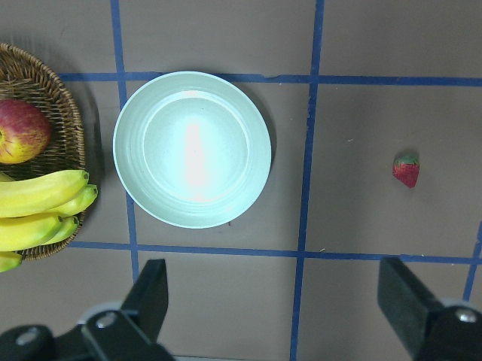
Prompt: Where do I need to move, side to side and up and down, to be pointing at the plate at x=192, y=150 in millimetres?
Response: Left by 89 mm / up by 14 mm

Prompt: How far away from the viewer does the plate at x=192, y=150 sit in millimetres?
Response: About 454 mm

